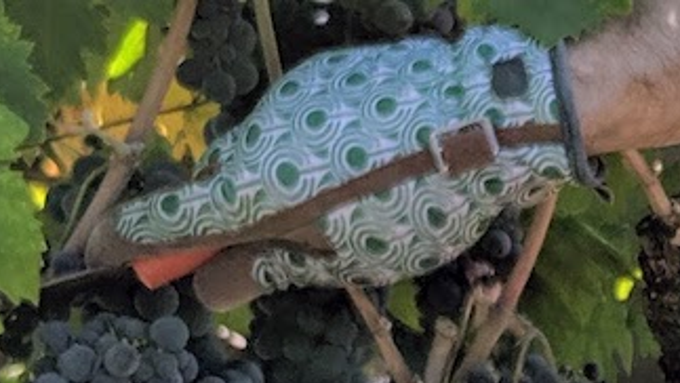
<question>Quick one: depth of the patterned glove near [365, 167]? Give it in meters.</question>
<answer>0.896</answer>
<question>Not the pixel distance, the real one: how far is the patterned glove near [365, 167] from the surface at [504, 285]? Give it in meters.</question>
<answer>0.180</answer>
<question>What is the depth value of the grape stem near [510, 291]? Give it in meters.</question>
<answer>1.039</answer>
<question>I'm wondering how far the glove cuff near [573, 123] is from the grape stem near [510, 291]. Give it in meters.</question>
<answer>0.163</answer>
<question>Estimate depth: the glove cuff near [573, 123]. Give it in meters.</question>
<answer>0.886</answer>
<question>Could you estimate how far the surface at [504, 285] is from the camera? Give it in meters.</question>
<answer>1.050</answer>
<question>Of the surface at [432, 156] and the surface at [462, 367], which has the smaller depth?</question>
<answer>surface at [432, 156]</answer>
<question>What is the direct line distance between the surface at [542, 146] and the surface at [432, 156]? Give it in meters.</question>
<answer>0.046</answer>
